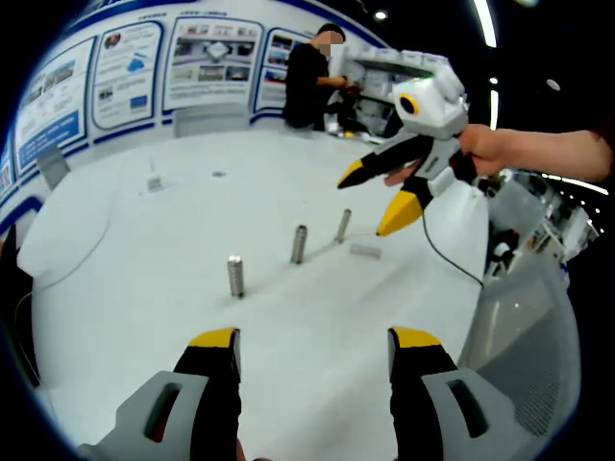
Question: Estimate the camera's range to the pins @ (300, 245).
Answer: Around 10.0 inches

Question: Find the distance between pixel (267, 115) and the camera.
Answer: Around 81.1 inches

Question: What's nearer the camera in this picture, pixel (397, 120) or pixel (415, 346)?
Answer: Pixel (415, 346)

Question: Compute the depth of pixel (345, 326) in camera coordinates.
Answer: Around 8.3 inches

